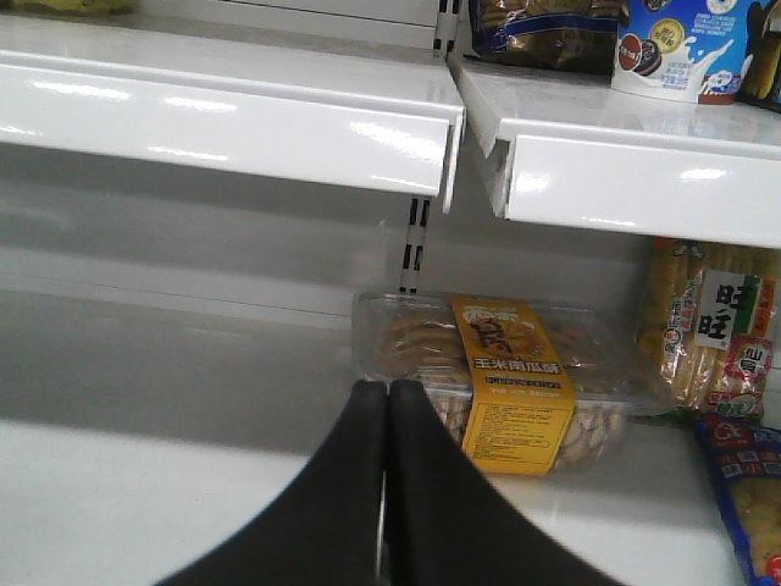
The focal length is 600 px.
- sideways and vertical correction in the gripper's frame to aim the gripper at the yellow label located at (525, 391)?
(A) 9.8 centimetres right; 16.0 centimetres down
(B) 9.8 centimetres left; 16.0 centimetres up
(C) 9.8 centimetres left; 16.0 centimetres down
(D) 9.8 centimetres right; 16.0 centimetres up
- A
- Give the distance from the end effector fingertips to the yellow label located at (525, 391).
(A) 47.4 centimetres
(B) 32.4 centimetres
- B
